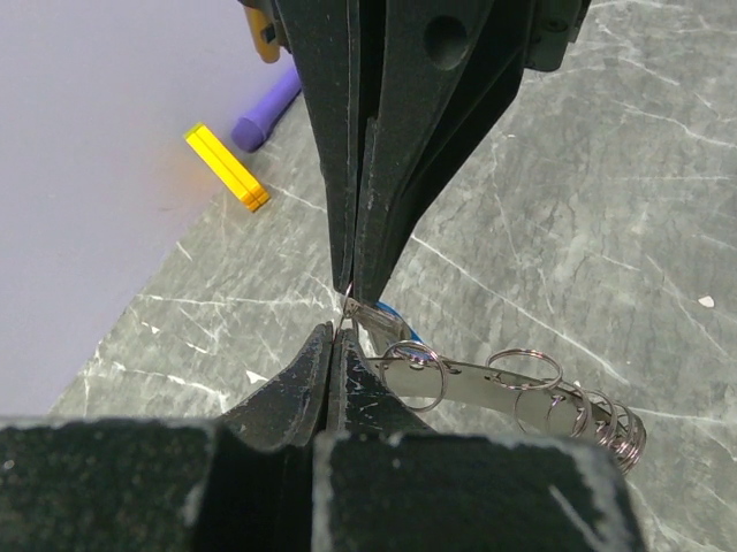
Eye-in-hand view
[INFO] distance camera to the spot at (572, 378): 0.36 metres
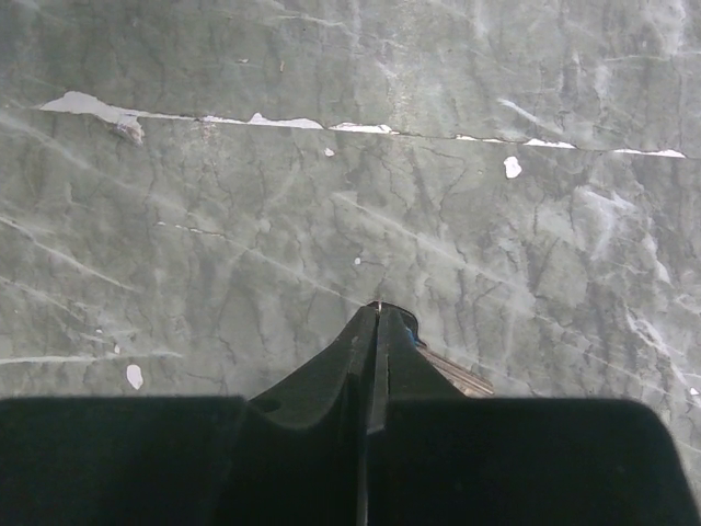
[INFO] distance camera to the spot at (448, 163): 0.16 metres
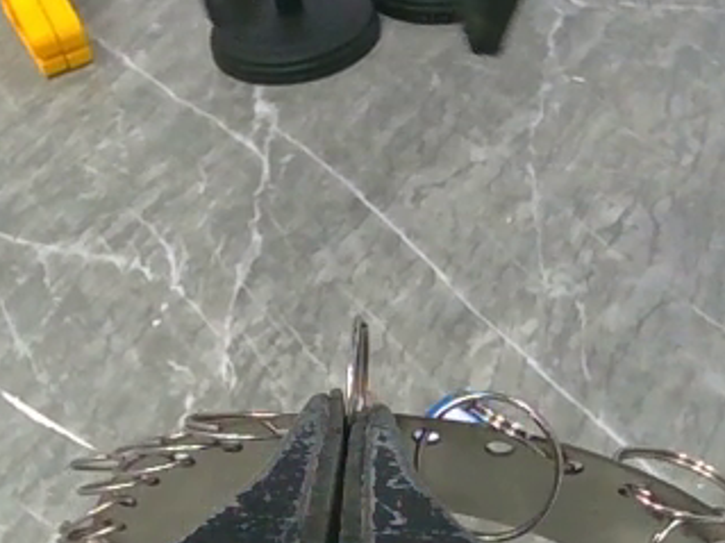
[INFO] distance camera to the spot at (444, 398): 0.41 metres
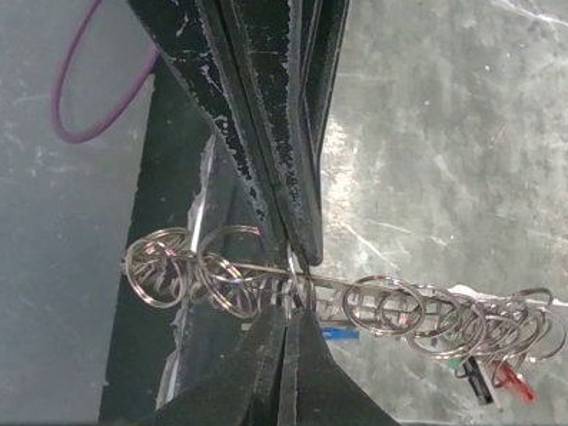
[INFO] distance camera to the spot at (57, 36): 0.51 metres
